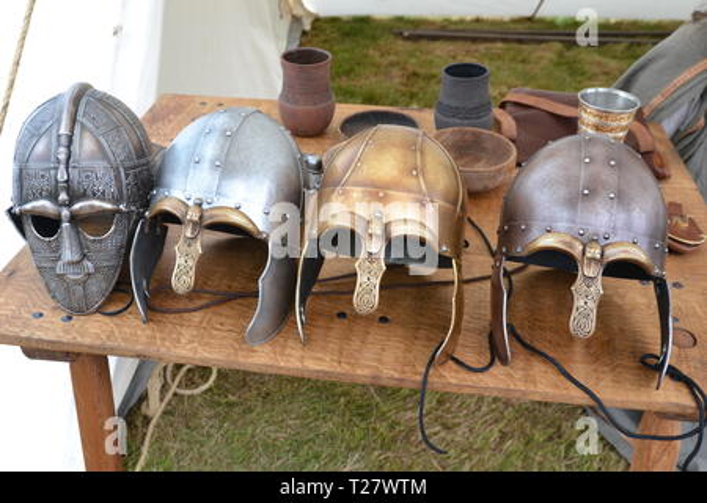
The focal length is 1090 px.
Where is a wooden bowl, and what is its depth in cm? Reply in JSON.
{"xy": [374, 120], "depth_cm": 170.5}
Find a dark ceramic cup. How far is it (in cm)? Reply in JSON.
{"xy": [307, 91], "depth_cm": 165.3}
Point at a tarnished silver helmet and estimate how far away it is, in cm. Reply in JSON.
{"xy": [231, 200], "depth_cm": 129.3}
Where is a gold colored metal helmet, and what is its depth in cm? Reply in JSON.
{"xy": [387, 214], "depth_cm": 125.4}
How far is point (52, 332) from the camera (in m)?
1.334
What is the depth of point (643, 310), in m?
1.375
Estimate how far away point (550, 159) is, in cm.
130.8
